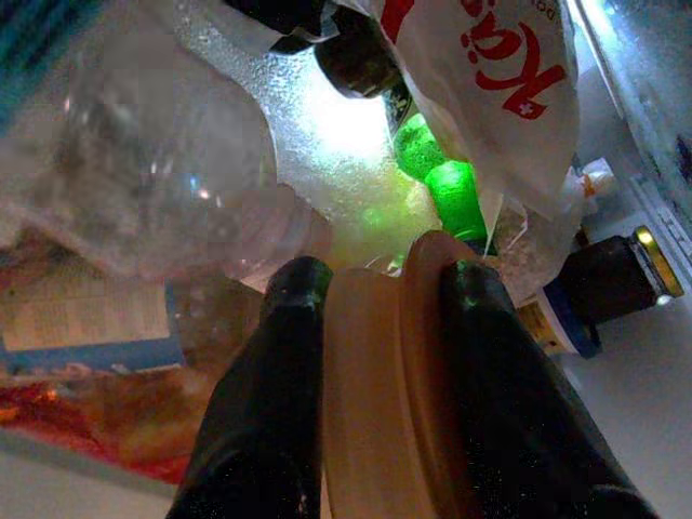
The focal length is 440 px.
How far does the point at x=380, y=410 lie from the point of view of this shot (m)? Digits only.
0.074

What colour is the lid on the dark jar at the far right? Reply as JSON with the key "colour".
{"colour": "gold"}

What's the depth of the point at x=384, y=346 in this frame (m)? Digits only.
0.082

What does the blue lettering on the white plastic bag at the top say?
The lettering is red, not blue.

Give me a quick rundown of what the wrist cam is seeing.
The gripper's black and tan fingers reach up from the bottom into a cluttered, dim space lit by a bright white light at the back. There's a clear rounded plastic container and a see-through package on the left, and a white plastic bag with print at the upper right. A small dark jar lies on its side at the right, with some bright glowing items near the middle.

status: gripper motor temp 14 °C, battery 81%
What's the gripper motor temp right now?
14 °C

